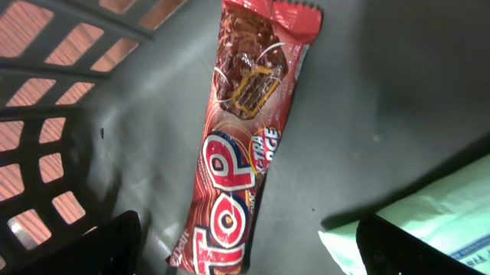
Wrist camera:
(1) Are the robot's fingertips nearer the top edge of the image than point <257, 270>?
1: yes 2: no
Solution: 1
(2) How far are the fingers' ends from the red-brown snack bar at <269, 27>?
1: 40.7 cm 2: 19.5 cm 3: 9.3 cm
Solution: 3
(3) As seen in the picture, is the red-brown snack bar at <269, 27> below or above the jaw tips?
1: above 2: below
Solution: 1
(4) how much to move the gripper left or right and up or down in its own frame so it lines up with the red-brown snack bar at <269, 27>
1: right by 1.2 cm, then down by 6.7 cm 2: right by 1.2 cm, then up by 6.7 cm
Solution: 2
